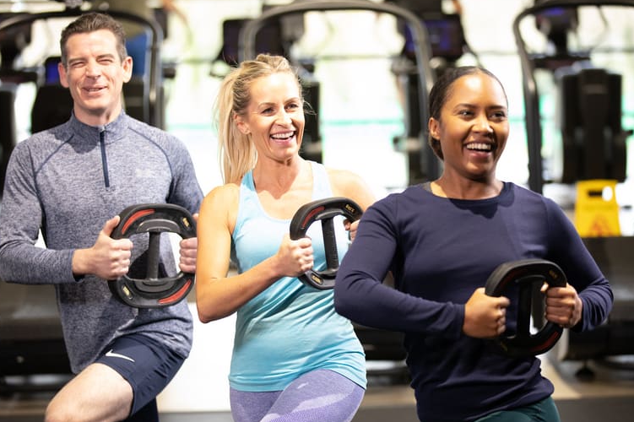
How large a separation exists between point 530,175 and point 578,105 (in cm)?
252

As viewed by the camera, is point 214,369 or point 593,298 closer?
point 593,298

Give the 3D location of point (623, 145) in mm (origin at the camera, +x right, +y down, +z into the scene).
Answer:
(2024, -432, 6430)

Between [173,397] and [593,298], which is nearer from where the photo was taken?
[593,298]

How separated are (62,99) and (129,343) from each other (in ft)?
8.55

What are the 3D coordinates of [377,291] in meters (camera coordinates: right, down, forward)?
(0.12, 0.16, 1.88)

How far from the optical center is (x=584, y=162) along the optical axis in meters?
6.57

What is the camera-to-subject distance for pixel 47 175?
2627mm

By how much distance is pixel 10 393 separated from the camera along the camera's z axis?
4.38 metres

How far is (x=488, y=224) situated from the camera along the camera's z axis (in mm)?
1967

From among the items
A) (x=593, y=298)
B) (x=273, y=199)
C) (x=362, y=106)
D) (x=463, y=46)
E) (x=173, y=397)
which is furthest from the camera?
(x=362, y=106)

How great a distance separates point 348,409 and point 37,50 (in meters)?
10.2

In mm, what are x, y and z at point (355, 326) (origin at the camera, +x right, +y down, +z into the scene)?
(170, 504, 4250)

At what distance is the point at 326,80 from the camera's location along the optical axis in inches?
461

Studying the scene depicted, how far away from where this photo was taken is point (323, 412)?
2164 millimetres

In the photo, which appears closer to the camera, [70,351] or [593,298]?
[593,298]

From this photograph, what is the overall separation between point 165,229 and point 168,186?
0.29m

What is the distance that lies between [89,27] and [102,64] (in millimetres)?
115

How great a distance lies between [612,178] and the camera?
254 inches

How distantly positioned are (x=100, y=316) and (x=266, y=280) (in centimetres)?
64

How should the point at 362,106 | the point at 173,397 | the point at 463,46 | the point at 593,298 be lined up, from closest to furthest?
the point at 593,298 < the point at 173,397 < the point at 463,46 < the point at 362,106

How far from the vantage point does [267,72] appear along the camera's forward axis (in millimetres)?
2426

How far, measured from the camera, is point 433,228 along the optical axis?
1972mm
